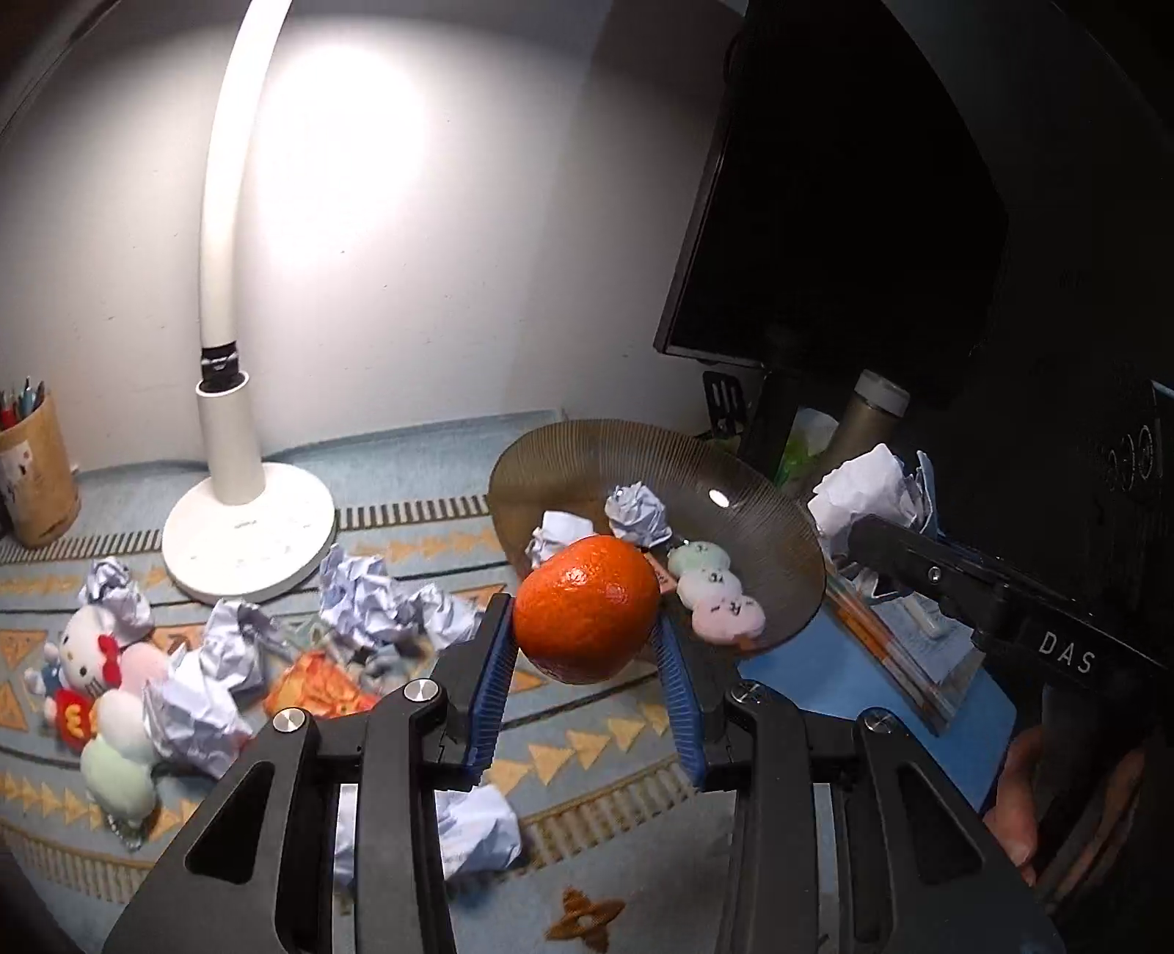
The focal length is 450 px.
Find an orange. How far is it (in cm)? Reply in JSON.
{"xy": [585, 610], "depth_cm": 9.6}
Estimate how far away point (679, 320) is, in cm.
35.6
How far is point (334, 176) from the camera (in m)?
0.25
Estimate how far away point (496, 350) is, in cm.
41.4
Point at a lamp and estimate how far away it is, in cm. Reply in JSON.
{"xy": [250, 531], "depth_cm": 27.3}
